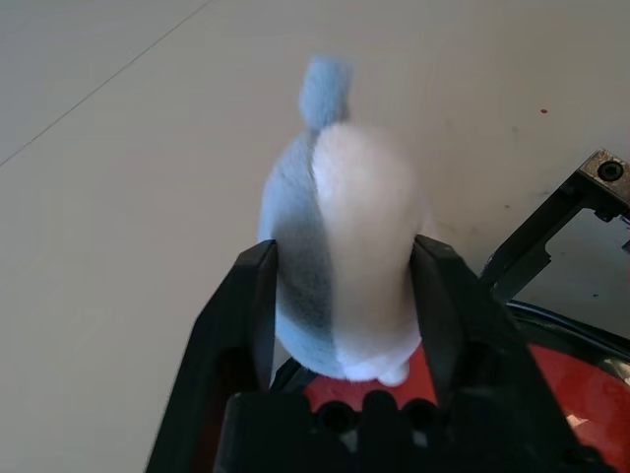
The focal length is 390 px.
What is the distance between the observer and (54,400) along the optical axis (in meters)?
0.18

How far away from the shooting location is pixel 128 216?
254 mm

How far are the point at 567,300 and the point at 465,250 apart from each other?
0.178 feet

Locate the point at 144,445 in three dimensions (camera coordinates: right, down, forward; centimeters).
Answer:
(-7.5, 9.1, 17.1)

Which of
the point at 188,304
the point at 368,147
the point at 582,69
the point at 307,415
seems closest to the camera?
the point at 307,415

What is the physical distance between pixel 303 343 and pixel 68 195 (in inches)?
9.16

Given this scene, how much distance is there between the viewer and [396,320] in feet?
0.39

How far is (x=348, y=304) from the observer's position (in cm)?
11.1

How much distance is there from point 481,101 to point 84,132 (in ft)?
1.03

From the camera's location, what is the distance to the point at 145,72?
36.3 centimetres

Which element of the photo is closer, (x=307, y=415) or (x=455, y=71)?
(x=307, y=415)

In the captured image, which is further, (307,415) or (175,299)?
(175,299)

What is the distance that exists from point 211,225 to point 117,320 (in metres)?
0.07

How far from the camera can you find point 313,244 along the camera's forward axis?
4.33 inches

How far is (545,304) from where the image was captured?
194mm

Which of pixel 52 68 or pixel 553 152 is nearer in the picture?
pixel 553 152

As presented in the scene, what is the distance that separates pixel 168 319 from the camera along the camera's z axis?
0.21 m

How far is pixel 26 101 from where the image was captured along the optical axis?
35.1cm

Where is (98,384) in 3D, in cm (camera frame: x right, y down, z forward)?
(-10.5, 7.1, 18.9)

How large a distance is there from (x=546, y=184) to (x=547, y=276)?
0.07 m

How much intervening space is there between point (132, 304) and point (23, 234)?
0.344 ft

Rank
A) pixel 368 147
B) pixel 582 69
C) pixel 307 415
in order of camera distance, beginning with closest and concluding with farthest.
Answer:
1. pixel 307 415
2. pixel 368 147
3. pixel 582 69

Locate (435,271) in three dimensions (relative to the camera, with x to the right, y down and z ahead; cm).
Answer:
(2.9, 0.8, 9.3)
